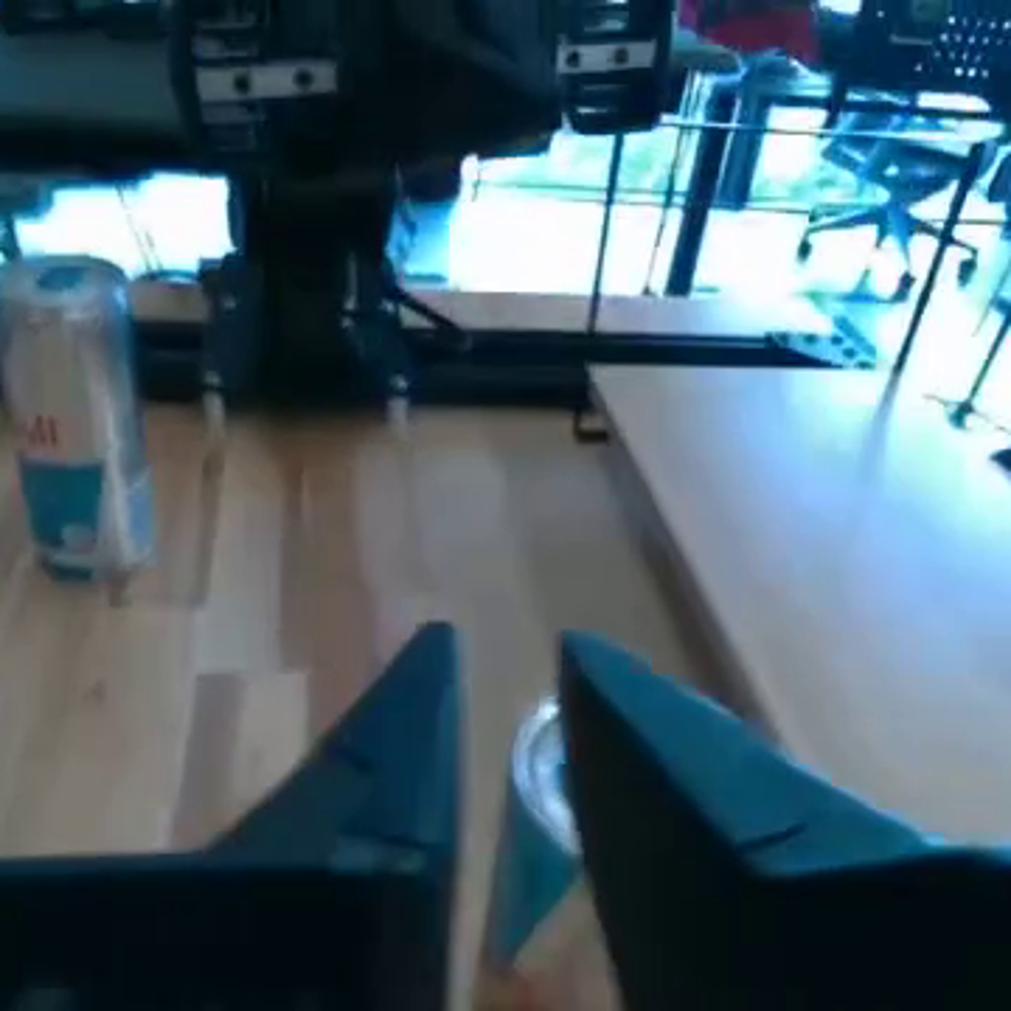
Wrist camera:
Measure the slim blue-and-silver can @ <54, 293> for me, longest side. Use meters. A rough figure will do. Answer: 0.14
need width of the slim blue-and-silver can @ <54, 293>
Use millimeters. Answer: 48
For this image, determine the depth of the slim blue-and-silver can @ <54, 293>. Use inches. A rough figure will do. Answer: 13
